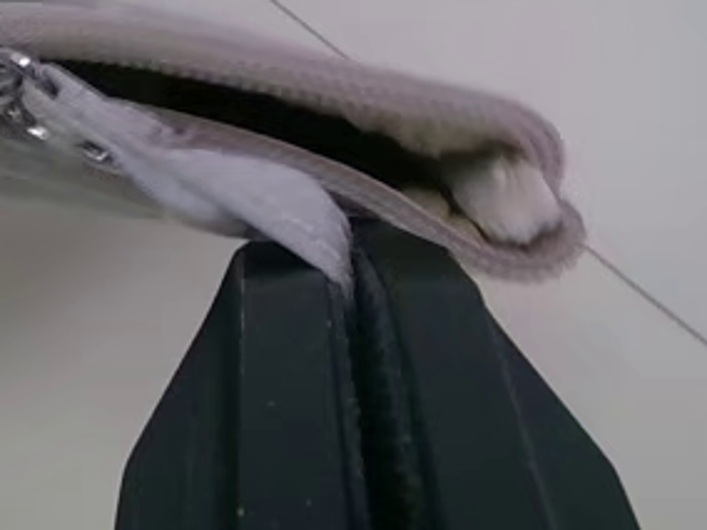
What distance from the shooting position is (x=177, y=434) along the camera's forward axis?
6.7 centimetres

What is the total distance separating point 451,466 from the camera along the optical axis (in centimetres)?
6.5

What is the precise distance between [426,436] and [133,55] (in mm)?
41

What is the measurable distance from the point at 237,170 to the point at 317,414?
0.025 m

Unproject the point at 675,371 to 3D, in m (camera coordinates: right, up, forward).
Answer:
(0.087, -0.029, 0.285)

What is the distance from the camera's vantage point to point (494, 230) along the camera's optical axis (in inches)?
3.81

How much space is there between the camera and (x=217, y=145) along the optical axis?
8.6 cm

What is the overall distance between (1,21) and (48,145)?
0.012m

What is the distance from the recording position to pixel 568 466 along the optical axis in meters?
0.068

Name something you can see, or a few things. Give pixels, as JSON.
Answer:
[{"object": "light pull cord", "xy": [192, 182]}]

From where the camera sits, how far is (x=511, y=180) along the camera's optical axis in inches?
3.76

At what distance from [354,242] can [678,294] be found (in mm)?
238

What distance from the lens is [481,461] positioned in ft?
0.214

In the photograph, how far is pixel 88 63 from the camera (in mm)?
85

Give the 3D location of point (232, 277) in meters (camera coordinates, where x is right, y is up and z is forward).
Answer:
(-0.010, -0.001, 0.077)
